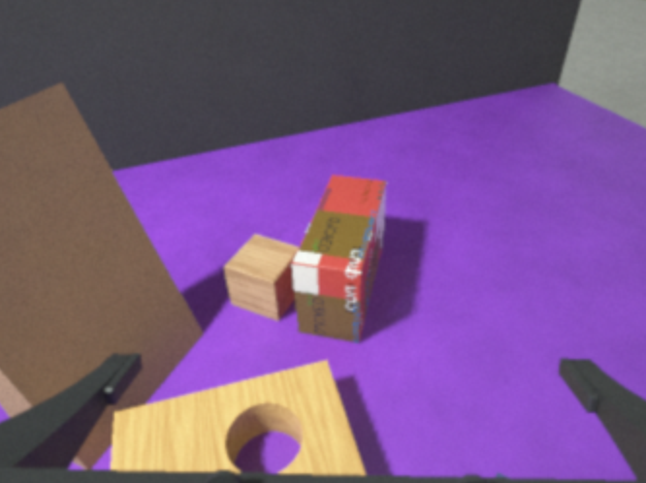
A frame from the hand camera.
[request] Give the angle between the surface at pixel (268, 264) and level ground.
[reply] 0°
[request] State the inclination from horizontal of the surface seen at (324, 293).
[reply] 90°
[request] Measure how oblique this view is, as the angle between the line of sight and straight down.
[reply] 51°
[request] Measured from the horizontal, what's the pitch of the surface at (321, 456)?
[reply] 0°
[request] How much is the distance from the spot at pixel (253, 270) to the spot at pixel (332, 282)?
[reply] 7 cm
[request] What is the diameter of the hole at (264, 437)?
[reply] 4 cm
